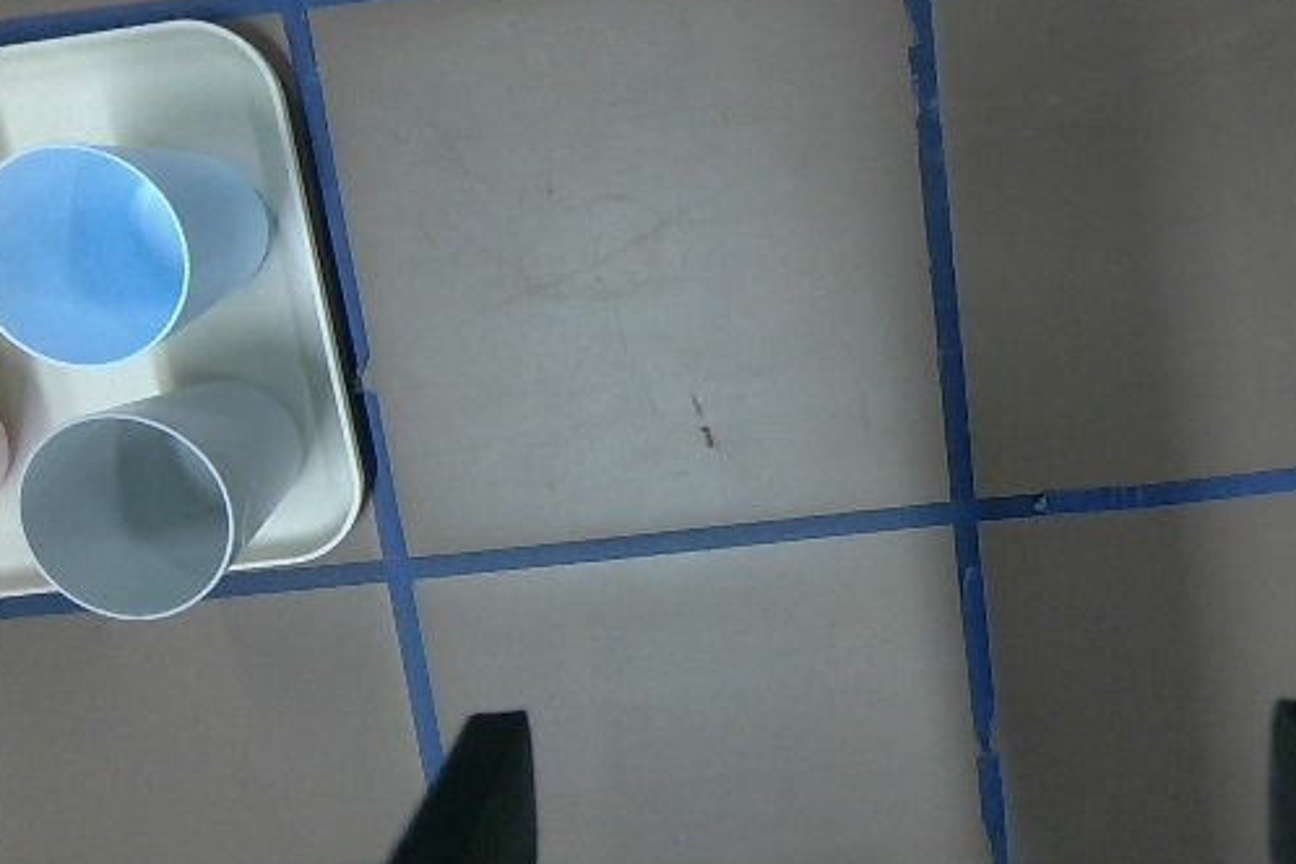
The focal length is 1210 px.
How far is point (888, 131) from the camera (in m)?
0.475
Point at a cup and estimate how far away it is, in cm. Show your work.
Pixel: (144, 495)
Endpoints: (137, 401), (195, 601)
Size in pixels = √((195 - 137)² + (601 - 401)²) = 208 px
Physical size ≈ 7.5 cm
Distance from the camera = focal length × physical size / size in pixels = 1210 × 7.5 / 208 = 43.6 cm
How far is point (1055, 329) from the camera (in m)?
0.490
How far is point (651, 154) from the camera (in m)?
0.478
